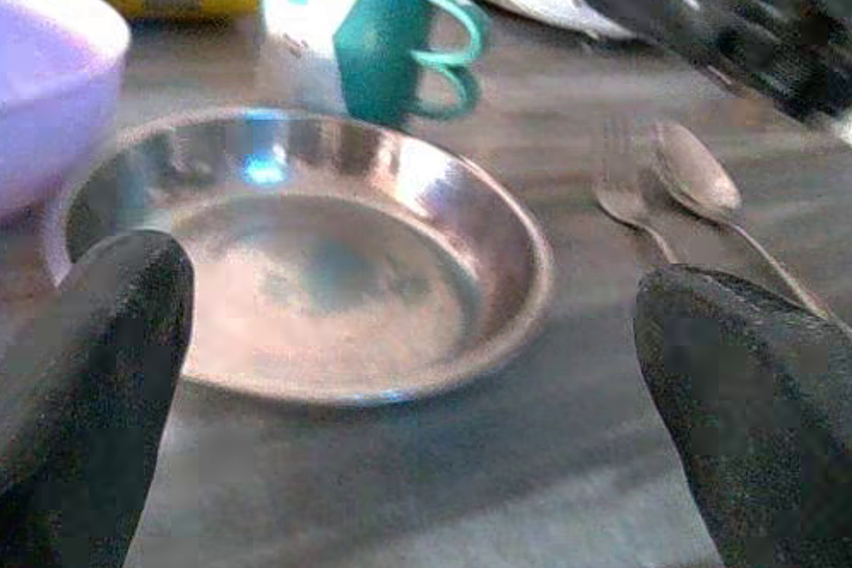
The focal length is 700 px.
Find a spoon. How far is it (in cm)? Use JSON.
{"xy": [692, 175], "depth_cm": 33.9}
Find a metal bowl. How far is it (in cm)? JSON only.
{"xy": [372, 271], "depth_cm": 24.7}
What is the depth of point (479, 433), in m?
0.196
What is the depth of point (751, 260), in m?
0.297
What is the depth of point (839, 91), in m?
0.184
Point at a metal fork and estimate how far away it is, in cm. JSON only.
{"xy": [620, 197], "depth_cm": 32.4}
